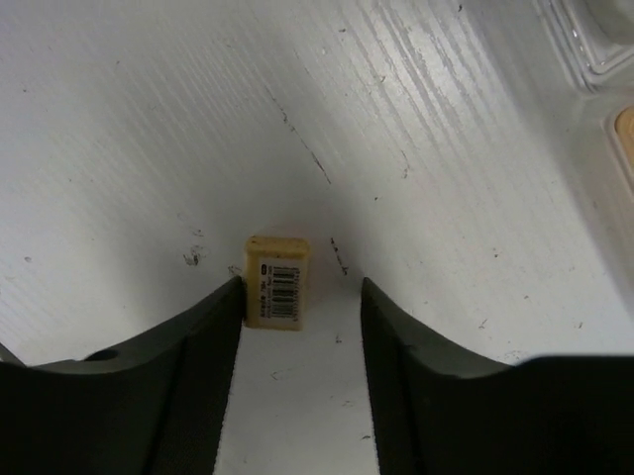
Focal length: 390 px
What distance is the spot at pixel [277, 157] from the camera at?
13.3 cm
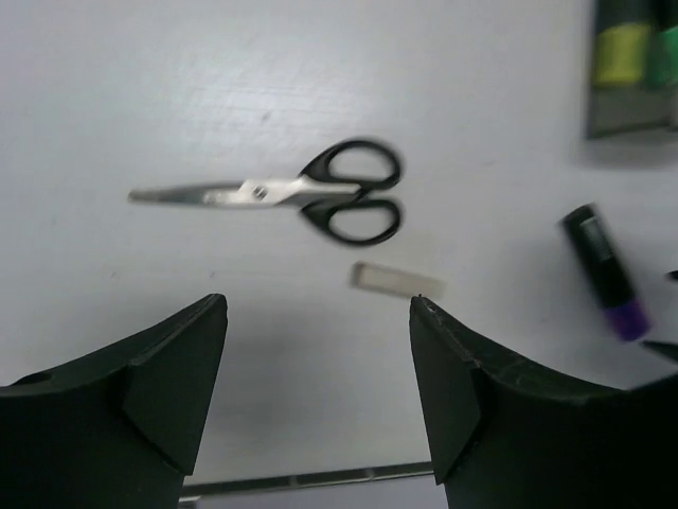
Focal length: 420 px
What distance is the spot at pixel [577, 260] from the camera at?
29.9 cm
